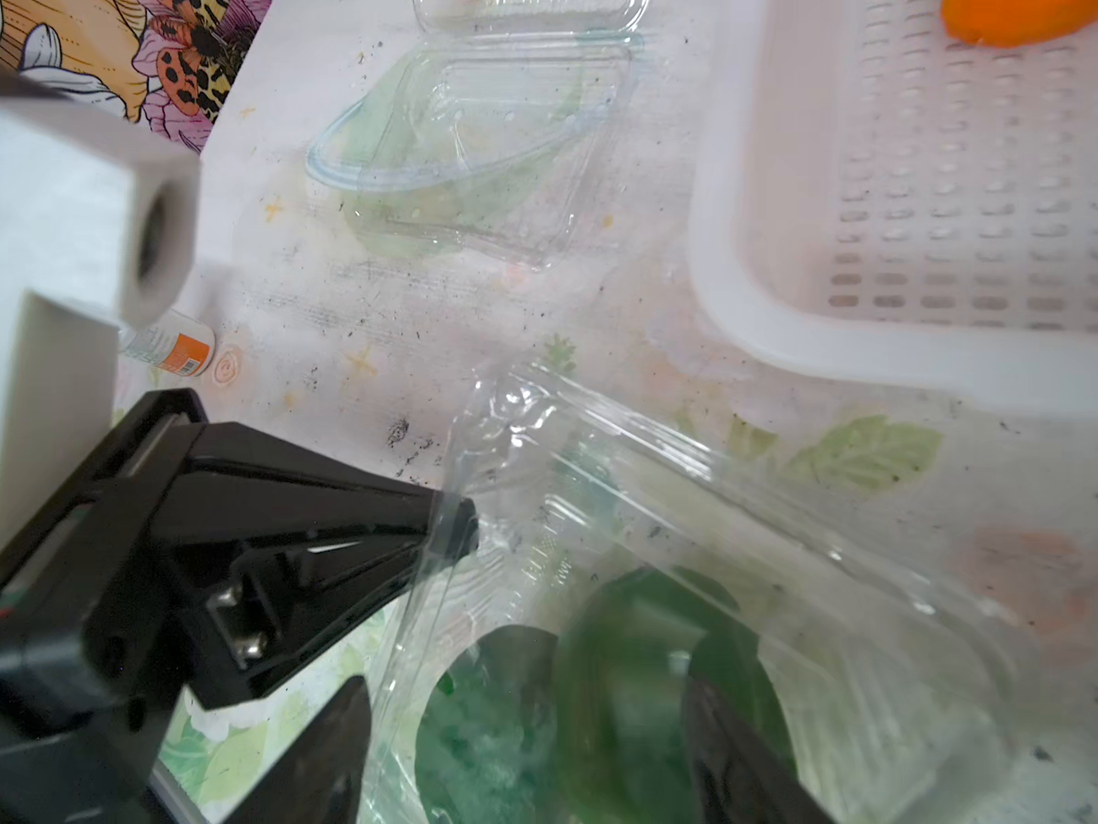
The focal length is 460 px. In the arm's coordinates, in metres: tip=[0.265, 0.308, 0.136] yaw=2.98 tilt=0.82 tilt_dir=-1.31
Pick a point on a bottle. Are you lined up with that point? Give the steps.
Bottle: pixel (175, 345)
Where the gripper would land if lowered vertically: (637, 623)
Gap right in the picture ≈ -0.322 m
Gap up in the picture ≈ 0.166 m
Picture right, in the arm's axes = (cos(yaw), sin(yaw)) = (cos(2.98), sin(2.98)) = (-0.987, 0.161)
Picture up, in the arm's axes = (-sin(yaw), cos(yaw)) = (-0.161, -0.987)
Move = gap right × picture right + gap up × picture up = -0.322 × (-0.987, 0.161) + 0.166 × (-0.161, -0.987) = (0.291, -0.216) m
New position = tip + move = (0.265, 0.308) + (0.291, -0.216) = (0.556, 0.092) m
Distance to move = √(0.291² + (-0.216)²) = 0.362 m
Lined up (within 0.02 m)? 0.362 ≥ 0.02, so no
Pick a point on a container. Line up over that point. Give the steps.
Container: pixel (948, 190)
Where the gripper would land if lowered vertically: (637, 623)
Gap right in the picture ≈ 0.139 m
Gap up in the picture ≈ 0.167 m
Picture right, in the arm's axes = (cos(yaw), sin(yaw)) = (cos(2.98), sin(2.98)) = (-0.987, 0.161)
Picture up, in the arm's axes = (-sin(yaw), cos(yaw)) = (-0.161, -0.987)
Move = gap right × picture right + gap up × picture up = 0.139 × (-0.987, 0.161) + 0.167 × (-0.161, -0.987) = (-0.164, -0.142) m
New position = tip + move = (0.265, 0.308) + (-0.164, -0.142) = (0.101, 0.166) m
Distance to move = √((-0.164)² + (-0.142)²) = 0.217 m
Lined up to begin with (within 0.02 m)? 0.217 ≥ 0.02, so no
